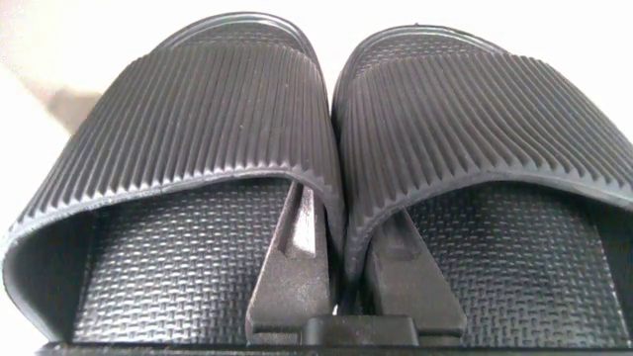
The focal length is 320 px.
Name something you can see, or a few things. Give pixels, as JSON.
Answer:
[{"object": "black slippers", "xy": [227, 118]}]

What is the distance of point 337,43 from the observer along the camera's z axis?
236 millimetres
